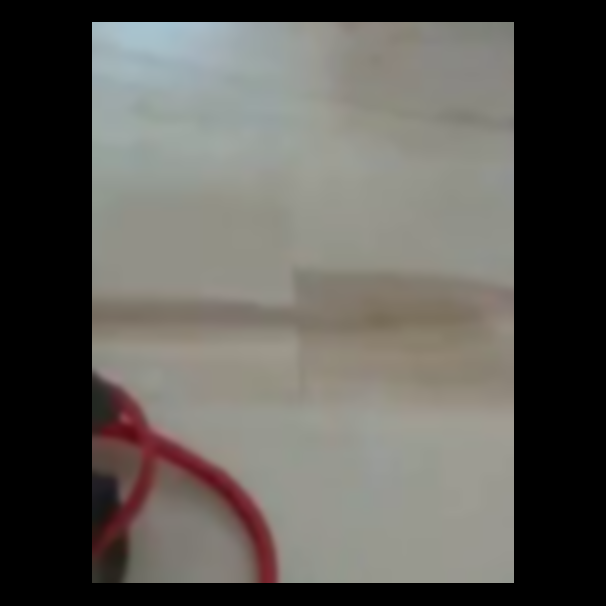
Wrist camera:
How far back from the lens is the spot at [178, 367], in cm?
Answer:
12.0
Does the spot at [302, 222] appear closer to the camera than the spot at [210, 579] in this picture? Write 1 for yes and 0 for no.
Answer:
0
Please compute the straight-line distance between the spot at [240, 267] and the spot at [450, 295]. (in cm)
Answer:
3.5
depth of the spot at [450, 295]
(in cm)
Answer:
13.7
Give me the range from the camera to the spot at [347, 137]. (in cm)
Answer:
14.7
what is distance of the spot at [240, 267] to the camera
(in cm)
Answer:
13.0
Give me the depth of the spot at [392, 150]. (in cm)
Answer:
14.8
